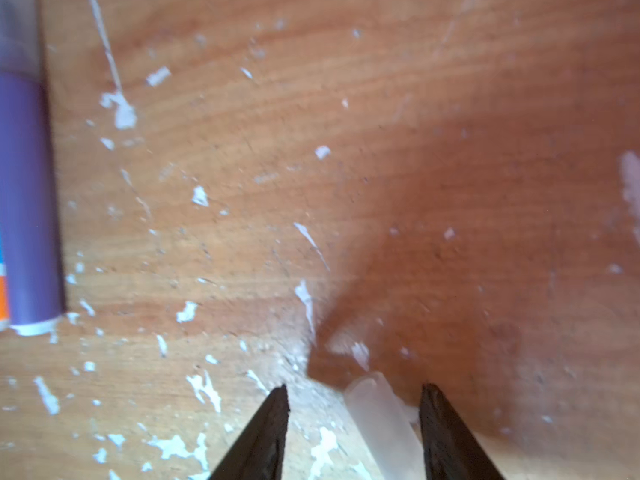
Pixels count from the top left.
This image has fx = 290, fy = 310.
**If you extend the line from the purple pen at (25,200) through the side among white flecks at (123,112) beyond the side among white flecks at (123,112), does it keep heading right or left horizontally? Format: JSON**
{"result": "right"}

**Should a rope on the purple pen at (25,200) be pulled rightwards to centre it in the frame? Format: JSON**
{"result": "yes"}

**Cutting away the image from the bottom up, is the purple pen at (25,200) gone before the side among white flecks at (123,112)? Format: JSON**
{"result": "yes"}

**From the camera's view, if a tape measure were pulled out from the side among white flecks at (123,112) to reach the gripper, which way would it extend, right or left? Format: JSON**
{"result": "right"}

